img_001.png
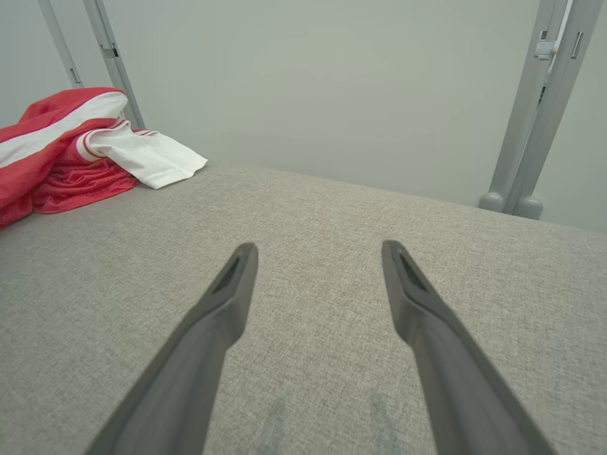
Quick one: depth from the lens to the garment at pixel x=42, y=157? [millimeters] About 319 mm.
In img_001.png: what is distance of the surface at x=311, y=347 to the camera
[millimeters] Approximately 171 mm.
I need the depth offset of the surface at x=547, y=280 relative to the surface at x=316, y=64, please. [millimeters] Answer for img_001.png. Depth difference is -372 mm.
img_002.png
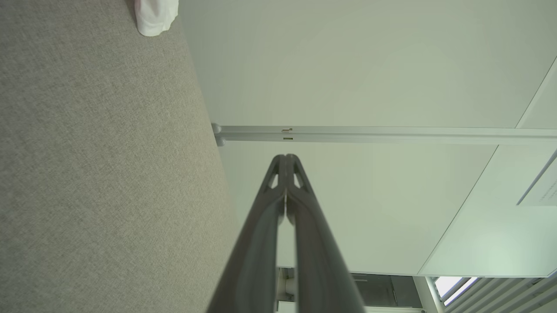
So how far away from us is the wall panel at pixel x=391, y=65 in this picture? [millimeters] Roughly 554 mm.
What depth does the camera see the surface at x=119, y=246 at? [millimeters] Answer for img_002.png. I'd say 182 mm.
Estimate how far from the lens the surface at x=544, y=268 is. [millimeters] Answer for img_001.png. 213 mm, roughly.
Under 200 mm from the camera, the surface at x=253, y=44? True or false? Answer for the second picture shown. False.
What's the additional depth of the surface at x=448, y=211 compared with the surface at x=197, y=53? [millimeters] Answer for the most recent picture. Just about 289 mm.
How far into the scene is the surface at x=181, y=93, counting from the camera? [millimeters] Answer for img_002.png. 285 mm or so.
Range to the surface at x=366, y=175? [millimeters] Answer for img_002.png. Depth: 802 mm.
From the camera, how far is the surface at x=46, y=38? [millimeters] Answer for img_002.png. It's about 126 mm away.
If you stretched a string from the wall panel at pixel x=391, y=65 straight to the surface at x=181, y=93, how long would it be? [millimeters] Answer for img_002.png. 531 mm or so.
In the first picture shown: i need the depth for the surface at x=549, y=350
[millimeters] About 158 mm from the camera.
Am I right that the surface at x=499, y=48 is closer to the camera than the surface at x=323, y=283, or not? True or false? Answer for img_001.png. False.
